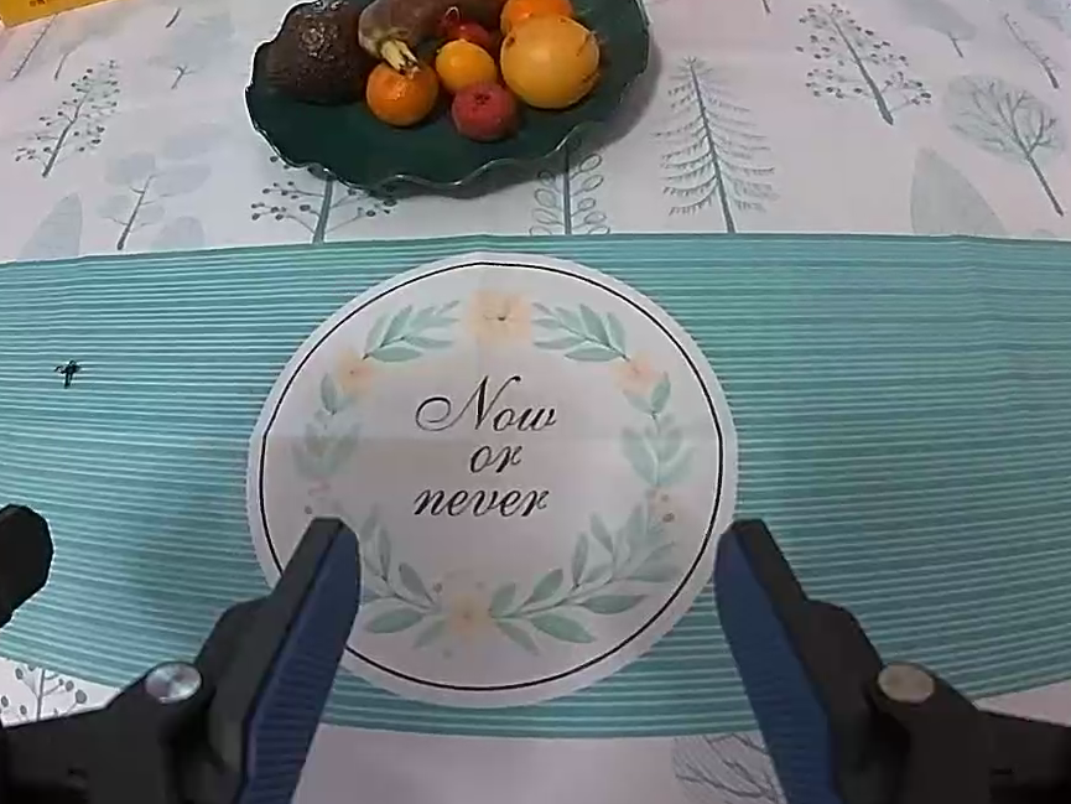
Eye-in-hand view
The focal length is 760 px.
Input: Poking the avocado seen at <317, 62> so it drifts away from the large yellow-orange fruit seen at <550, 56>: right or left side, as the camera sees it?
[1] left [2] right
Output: 2
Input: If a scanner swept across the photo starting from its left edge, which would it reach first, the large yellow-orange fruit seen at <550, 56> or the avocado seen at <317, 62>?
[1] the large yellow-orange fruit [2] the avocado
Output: 2
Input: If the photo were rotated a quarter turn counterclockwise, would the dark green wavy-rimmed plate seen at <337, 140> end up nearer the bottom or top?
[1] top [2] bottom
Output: 2
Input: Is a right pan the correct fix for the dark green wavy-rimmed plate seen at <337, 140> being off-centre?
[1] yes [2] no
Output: 2
